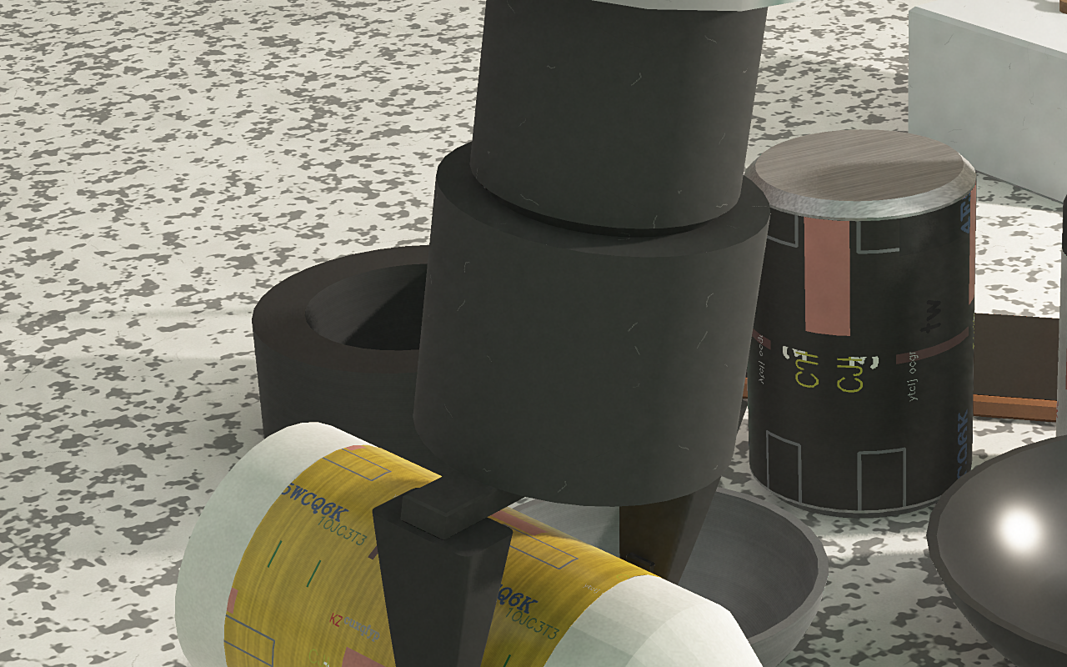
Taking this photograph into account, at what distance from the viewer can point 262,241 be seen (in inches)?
43.33

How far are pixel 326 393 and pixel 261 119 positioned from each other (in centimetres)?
40.5

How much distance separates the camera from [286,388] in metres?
0.877

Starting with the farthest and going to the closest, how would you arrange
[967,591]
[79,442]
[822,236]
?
[79,442] > [822,236] > [967,591]

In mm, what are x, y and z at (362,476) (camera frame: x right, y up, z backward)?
(-37, -31, -571)

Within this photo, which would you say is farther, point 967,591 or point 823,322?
point 823,322

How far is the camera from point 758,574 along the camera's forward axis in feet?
2.565

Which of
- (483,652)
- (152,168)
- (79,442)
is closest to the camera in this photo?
(483,652)

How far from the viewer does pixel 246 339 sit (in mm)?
1006

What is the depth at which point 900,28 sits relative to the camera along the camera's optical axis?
4.343 feet

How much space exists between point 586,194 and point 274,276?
59.1cm

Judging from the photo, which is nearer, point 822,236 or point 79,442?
point 822,236

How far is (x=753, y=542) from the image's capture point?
2.579 ft

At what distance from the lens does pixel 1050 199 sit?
1.096 metres

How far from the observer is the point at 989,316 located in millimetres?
968

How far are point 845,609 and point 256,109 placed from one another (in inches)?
21.83

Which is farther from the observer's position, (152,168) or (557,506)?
(152,168)

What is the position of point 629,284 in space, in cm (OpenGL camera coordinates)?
(1.8, 0.9, -48.5)

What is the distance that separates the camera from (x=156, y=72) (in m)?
1.324

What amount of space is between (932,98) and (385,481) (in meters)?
0.620

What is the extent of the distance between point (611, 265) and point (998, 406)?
44.8 cm

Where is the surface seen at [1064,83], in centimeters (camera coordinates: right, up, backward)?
(21.7, 10.2, -106.7)

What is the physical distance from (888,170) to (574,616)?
33.1cm
